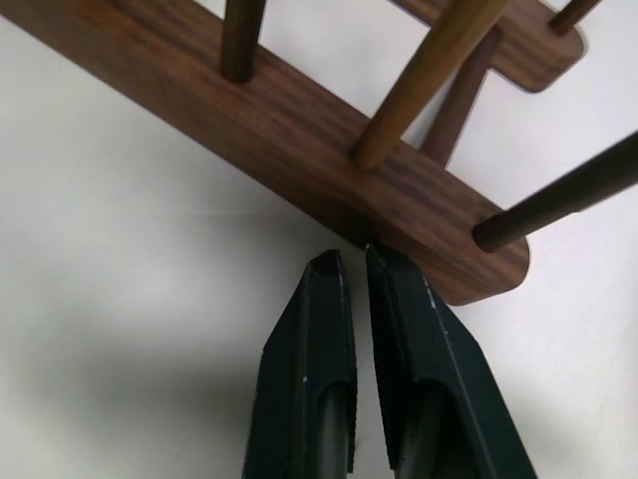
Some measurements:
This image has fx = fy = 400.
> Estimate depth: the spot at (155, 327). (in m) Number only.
0.088
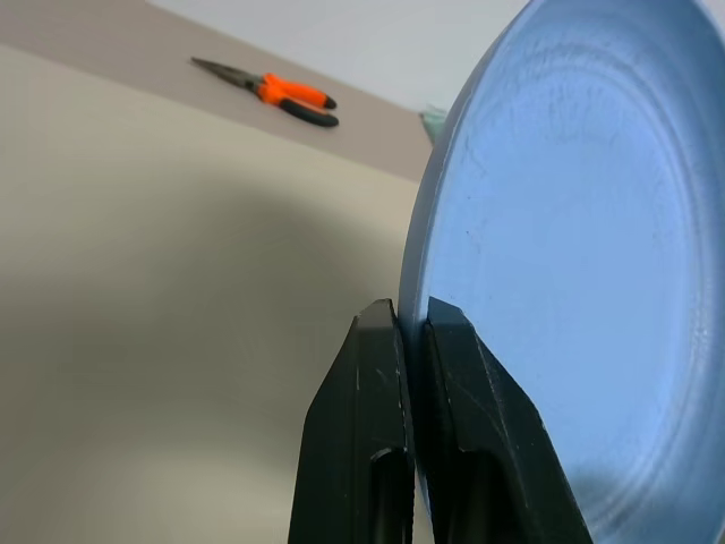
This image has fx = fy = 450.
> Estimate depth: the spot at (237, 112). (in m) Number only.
0.432
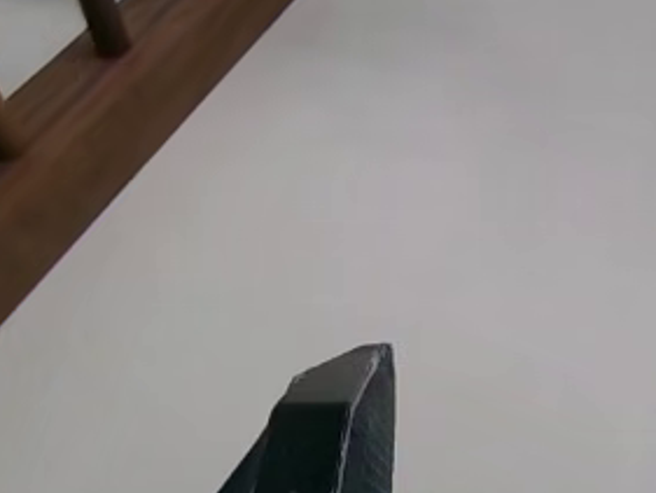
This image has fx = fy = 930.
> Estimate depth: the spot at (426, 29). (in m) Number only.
0.234
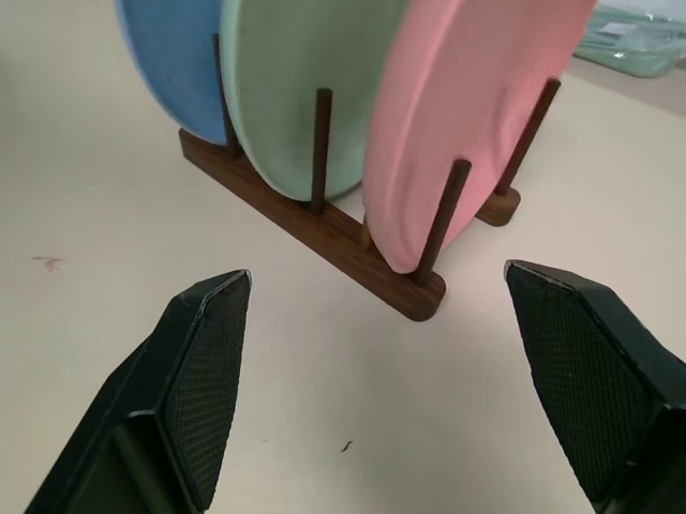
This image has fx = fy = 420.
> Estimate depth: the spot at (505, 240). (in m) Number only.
0.261
